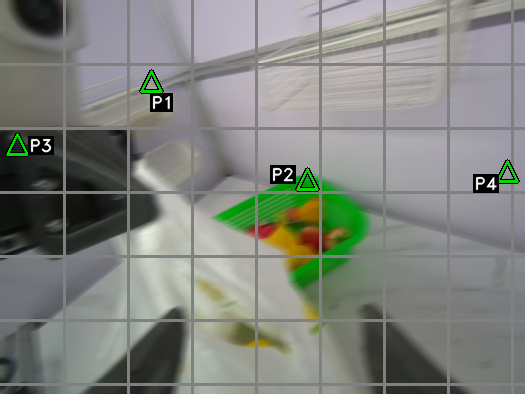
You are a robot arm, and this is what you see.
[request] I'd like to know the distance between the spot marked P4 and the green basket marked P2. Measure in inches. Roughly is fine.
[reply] 15
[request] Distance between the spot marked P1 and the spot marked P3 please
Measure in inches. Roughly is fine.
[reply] 28
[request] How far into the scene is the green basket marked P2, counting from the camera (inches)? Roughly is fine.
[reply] 23
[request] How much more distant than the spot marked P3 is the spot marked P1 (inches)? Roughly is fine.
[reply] 23
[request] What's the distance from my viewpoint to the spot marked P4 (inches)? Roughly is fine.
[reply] 14
